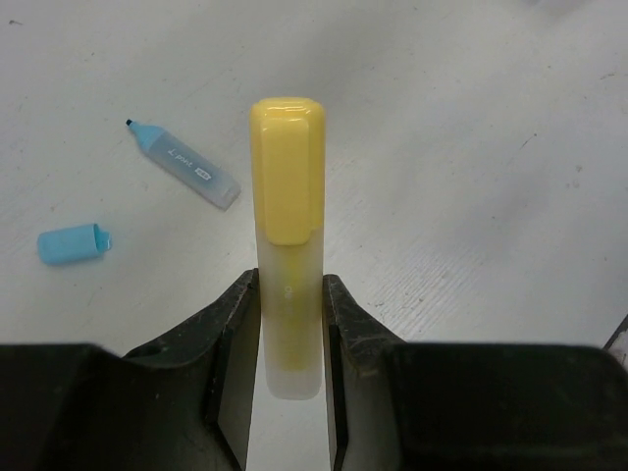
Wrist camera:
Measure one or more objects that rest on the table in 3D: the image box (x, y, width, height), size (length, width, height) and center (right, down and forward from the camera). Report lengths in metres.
- blue marker cap: [37, 224, 75, 41]; [0.044, 0.024, 0.017]; [-0.171, 0.008, 0.273] m

